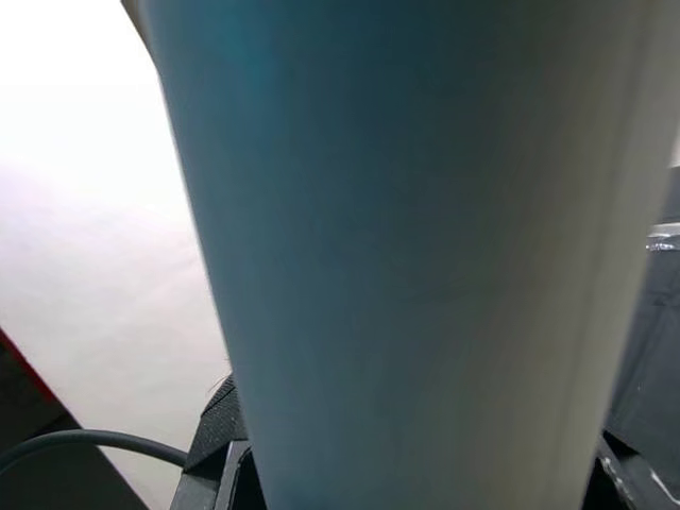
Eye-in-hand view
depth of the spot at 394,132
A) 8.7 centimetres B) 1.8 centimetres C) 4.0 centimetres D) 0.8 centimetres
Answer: C)
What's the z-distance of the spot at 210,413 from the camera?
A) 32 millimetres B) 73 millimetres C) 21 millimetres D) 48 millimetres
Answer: B)
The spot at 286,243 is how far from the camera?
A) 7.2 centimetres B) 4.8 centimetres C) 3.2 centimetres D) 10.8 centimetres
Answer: B)
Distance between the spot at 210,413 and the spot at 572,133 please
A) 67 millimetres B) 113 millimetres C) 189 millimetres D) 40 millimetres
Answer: A)
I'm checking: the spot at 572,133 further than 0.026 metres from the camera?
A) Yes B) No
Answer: A)
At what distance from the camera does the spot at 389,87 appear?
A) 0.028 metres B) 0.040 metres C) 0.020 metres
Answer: B)
